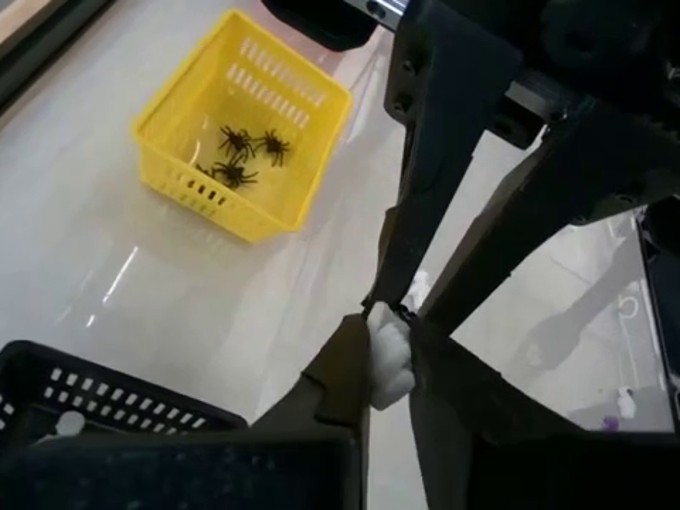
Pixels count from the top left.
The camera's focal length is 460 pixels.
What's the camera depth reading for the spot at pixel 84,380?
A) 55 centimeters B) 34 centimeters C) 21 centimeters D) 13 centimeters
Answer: C) 21 centimeters
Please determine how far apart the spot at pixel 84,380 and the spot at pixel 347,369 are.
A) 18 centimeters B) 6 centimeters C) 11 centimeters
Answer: A) 18 centimeters
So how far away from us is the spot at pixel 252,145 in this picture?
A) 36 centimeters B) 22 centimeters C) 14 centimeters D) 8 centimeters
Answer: A) 36 centimeters
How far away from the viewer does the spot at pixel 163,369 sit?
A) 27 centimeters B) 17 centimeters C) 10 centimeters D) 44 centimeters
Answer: A) 27 centimeters
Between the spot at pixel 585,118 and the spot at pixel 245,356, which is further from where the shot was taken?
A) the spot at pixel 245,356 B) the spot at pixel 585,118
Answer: A) the spot at pixel 245,356
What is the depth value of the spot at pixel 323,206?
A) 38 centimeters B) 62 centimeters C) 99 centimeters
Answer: A) 38 centimeters
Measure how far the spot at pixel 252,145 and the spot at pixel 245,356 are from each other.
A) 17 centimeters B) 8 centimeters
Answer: A) 17 centimeters
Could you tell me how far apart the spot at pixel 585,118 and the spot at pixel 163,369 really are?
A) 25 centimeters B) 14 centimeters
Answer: A) 25 centimeters
